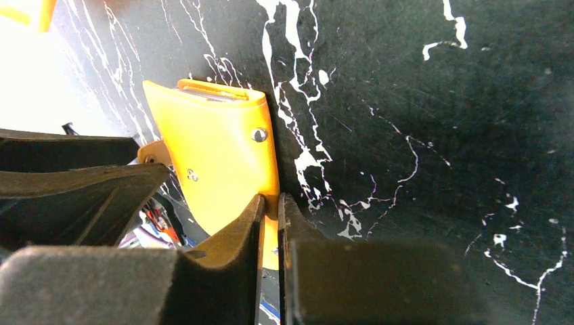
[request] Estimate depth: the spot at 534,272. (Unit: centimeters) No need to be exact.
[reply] 8 cm.
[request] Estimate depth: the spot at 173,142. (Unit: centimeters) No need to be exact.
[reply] 17 cm.
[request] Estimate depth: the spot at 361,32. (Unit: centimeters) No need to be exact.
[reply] 8 cm.
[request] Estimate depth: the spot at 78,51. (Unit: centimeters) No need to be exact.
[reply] 28 cm.
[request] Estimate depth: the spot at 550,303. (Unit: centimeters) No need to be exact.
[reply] 8 cm.
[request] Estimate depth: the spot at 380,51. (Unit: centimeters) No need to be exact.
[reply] 8 cm.
